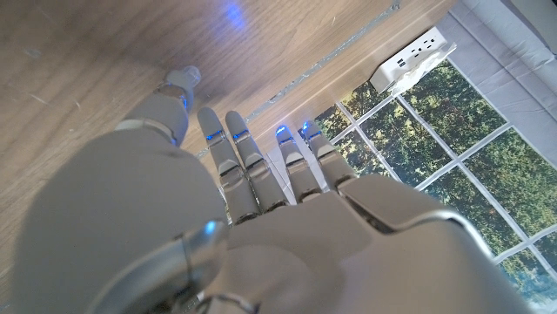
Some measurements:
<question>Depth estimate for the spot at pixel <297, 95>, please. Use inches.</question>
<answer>Approximately 11.8 in</answer>
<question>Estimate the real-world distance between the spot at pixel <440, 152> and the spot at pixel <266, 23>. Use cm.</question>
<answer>Approximately 50.3 cm</answer>
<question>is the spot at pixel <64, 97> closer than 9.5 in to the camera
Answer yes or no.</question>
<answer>Yes</answer>
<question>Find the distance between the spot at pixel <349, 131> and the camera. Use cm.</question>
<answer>Approximately 49.3 cm</answer>
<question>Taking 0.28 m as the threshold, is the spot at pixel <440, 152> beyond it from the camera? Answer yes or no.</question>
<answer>Yes</answer>
